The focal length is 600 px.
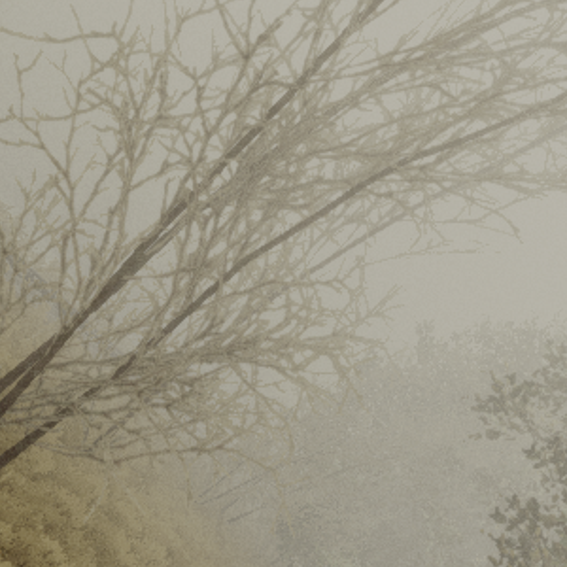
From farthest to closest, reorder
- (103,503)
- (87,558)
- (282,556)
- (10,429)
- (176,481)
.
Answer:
(282,556)
(176,481)
(103,503)
(10,429)
(87,558)

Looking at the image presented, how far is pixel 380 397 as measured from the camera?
2717 cm

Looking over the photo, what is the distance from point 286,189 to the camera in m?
9.11

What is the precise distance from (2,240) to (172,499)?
12352mm

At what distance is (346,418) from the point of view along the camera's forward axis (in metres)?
22.4

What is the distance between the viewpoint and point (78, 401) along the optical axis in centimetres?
763

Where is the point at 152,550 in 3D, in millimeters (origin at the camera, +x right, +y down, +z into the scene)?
(-2696, 5500, 11611)

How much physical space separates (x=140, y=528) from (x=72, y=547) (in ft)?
12.2

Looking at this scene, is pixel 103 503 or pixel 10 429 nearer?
pixel 10 429

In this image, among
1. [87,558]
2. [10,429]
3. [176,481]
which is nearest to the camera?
[87,558]

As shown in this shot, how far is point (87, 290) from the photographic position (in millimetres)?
8466

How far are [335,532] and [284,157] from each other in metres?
20.5

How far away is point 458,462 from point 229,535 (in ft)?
28.6

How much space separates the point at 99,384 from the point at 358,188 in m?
4.51

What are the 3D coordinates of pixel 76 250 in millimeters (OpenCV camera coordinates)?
(-2381, -363, 6680)

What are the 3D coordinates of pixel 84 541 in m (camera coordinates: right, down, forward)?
(-3.11, 4.04, 8.70)

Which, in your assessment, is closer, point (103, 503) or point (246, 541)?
point (103, 503)

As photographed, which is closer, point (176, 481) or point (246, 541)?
point (176, 481)

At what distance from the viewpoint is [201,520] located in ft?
59.8

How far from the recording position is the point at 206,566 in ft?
45.5

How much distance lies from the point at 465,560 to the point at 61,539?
2460cm

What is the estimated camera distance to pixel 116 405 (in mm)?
19750

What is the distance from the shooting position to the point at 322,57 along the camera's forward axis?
7.26 m
